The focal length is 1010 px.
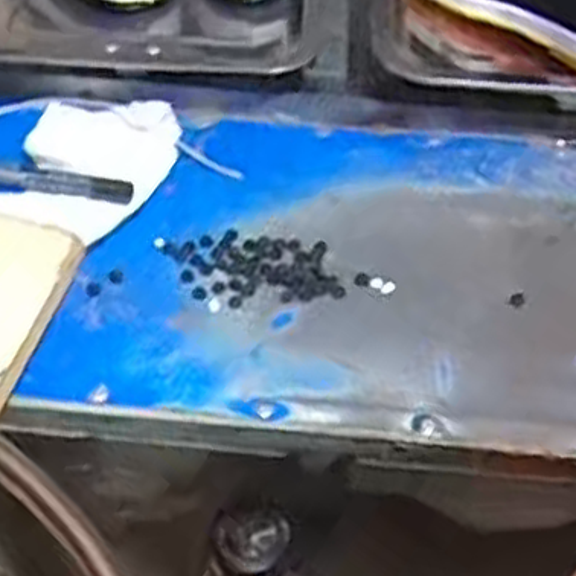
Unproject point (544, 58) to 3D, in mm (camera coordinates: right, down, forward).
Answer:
(171, -153, 664)

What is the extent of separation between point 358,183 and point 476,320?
13.2cm

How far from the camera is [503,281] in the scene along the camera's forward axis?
0.603 m

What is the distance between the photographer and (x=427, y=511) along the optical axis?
102.5 cm

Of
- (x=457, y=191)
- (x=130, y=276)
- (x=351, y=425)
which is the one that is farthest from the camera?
(x=457, y=191)

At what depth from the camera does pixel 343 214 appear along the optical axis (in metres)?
0.634

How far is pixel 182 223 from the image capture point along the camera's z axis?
62.5cm

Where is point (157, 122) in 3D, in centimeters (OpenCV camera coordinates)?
(-8.7, -11.0, 66.6)

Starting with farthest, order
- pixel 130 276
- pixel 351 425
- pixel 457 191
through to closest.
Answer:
pixel 457 191 > pixel 130 276 > pixel 351 425

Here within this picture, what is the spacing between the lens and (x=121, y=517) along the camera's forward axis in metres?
1.147

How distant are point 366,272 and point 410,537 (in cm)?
51.6

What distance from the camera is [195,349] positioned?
1.824ft

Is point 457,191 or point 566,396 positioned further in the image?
point 457,191

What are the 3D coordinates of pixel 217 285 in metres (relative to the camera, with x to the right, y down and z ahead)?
(-0.041, -0.002, 0.589)

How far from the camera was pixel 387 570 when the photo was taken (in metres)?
1.053

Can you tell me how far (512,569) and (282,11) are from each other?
61.1cm

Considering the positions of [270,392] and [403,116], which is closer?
[270,392]

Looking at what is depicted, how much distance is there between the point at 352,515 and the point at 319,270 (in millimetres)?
509

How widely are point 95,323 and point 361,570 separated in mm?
596

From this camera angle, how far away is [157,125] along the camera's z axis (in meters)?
0.667

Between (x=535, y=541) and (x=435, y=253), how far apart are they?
49.0 centimetres

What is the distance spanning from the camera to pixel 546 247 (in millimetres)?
633
